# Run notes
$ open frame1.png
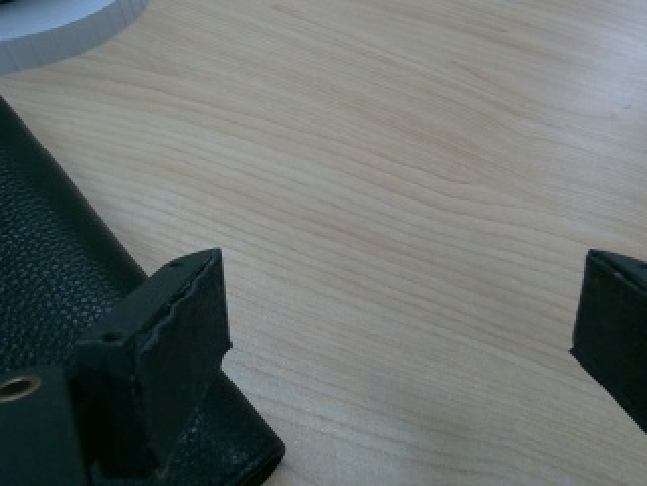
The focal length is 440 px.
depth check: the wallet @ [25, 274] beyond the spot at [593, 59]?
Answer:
no
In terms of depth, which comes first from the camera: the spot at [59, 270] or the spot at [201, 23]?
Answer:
spot at [59, 270]
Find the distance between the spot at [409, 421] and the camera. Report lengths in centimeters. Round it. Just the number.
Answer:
13
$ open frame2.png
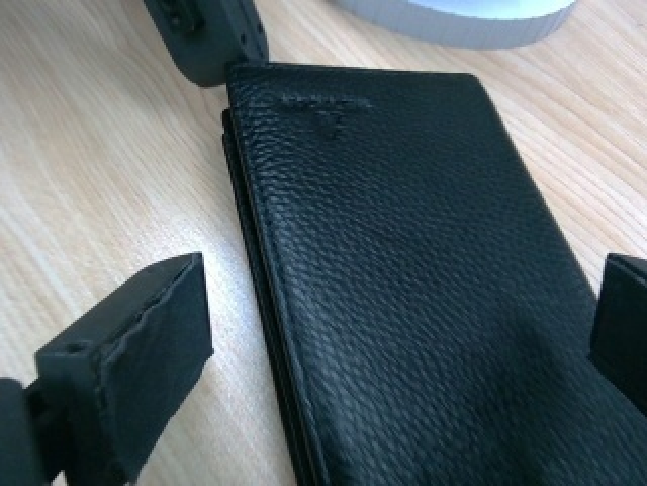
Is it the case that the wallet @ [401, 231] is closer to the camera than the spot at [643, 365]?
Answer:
no
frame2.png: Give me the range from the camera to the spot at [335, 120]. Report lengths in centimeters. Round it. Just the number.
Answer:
13
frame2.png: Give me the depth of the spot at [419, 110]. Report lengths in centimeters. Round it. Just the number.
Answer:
14
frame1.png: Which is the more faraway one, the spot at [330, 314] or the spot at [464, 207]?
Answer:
spot at [464, 207]
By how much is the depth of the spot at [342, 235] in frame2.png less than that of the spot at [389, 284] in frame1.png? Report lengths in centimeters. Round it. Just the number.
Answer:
5
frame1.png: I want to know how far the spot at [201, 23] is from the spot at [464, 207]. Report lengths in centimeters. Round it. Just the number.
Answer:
18
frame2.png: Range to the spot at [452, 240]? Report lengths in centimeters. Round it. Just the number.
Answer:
12
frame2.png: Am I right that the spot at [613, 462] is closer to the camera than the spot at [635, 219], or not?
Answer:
yes
